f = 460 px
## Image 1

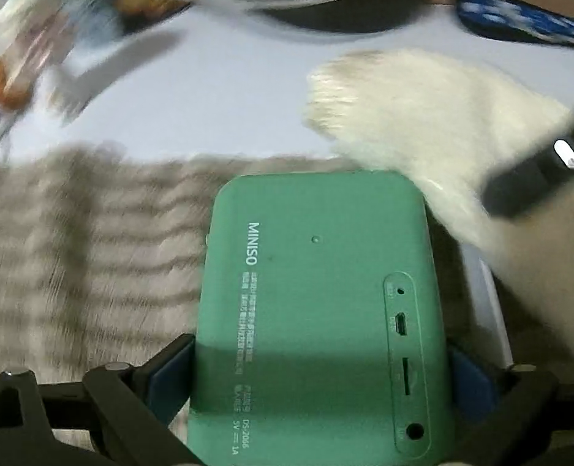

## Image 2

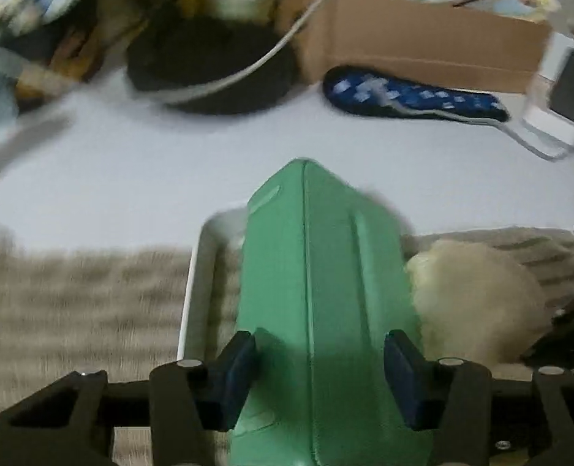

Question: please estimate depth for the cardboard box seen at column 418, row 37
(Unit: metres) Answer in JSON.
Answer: {"result_m": 0.401}

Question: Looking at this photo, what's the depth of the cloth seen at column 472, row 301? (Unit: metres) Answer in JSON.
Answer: {"result_m": 0.189}

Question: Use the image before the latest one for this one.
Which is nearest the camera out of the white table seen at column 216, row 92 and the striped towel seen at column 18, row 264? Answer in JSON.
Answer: {"result": "striped towel"}

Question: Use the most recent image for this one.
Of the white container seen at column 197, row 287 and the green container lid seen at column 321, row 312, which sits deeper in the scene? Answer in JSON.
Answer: {"result": "white container"}

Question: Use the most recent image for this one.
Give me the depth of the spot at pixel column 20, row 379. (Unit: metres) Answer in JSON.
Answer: {"result_m": 0.205}

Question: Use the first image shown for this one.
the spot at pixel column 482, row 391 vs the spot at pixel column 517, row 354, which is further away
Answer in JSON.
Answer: {"result": "spot at pixel column 517, row 354"}

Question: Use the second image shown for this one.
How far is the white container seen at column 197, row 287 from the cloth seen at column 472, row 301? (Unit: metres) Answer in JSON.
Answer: {"result_m": 0.143}

